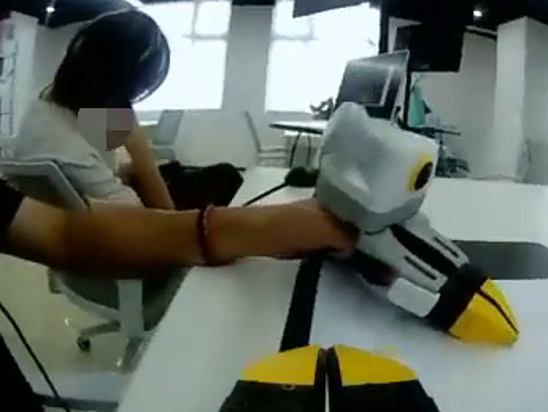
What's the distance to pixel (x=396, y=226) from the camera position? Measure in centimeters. Looks like 23.3 cm.
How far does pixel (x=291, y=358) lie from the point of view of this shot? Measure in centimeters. Around 9.8 cm.
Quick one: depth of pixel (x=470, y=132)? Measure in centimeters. Roughly 418.8 cm from the viewpoint.
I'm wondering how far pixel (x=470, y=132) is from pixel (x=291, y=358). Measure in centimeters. They're about 509.8 cm apart.
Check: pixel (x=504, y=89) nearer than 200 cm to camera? no
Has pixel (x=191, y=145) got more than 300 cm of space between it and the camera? yes
